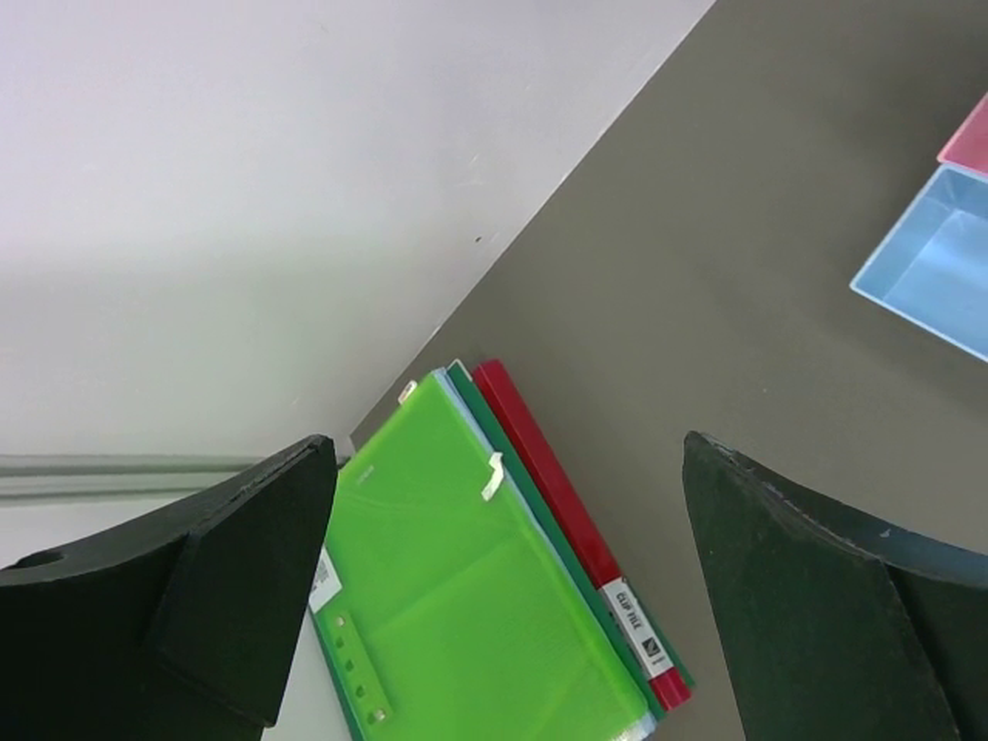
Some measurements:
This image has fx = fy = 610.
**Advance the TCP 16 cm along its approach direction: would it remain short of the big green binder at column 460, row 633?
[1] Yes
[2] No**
[2]

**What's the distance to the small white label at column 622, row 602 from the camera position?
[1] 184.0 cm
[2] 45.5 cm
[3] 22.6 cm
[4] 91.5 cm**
[2]

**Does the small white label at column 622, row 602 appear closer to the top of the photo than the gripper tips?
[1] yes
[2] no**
[2]

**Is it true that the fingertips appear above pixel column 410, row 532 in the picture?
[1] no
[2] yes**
[2]

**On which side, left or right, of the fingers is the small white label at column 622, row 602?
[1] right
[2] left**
[1]

